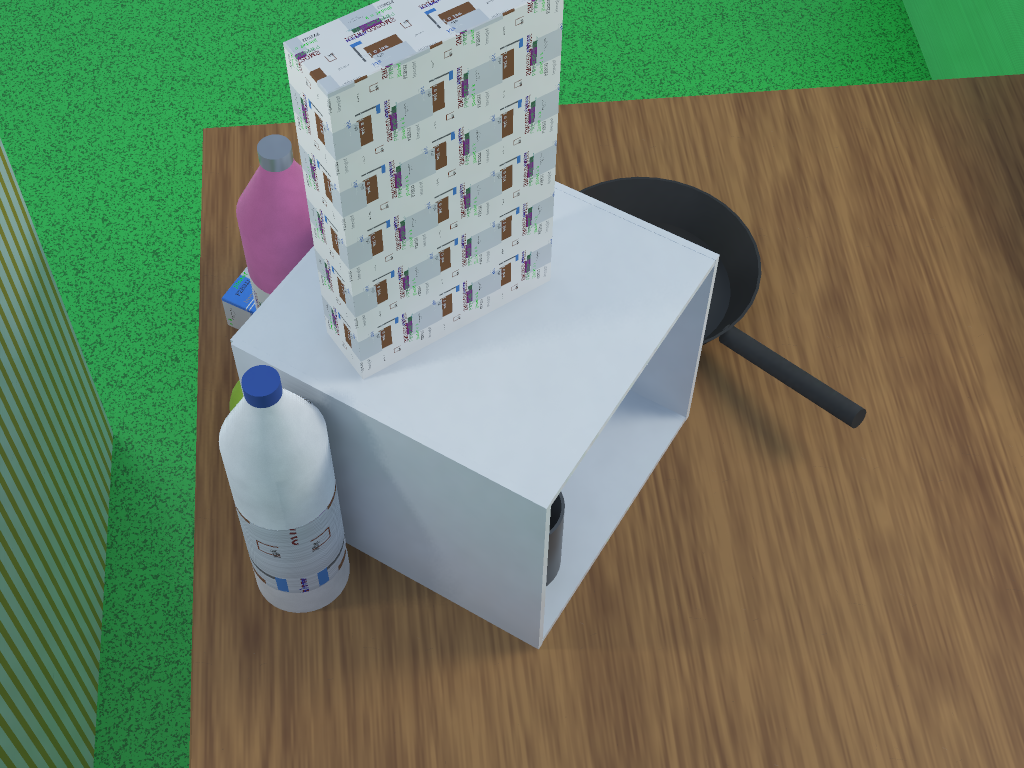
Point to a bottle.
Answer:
(285, 493)

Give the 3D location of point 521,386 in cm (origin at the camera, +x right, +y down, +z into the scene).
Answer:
(0.8, 0.2, 122.4)

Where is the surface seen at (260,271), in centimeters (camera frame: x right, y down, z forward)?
(-23.2, -10.4, 137.8)

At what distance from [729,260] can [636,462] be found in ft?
0.913

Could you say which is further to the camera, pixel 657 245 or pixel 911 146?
pixel 911 146

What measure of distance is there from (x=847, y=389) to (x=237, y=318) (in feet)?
2.082

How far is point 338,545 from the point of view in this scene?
1.337 meters

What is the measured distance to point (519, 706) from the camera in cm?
133.3

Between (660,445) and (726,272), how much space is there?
0.788 ft

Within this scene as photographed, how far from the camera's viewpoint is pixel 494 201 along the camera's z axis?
1.156m

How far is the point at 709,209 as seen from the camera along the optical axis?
1629 millimetres

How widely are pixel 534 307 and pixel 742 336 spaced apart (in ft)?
1.062

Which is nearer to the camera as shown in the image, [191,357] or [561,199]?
[561,199]

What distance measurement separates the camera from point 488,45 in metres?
1.022

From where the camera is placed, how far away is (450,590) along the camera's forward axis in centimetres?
137.5

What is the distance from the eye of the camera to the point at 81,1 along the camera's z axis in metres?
2.801

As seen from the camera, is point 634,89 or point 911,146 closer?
point 911,146

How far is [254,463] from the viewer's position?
1187 mm
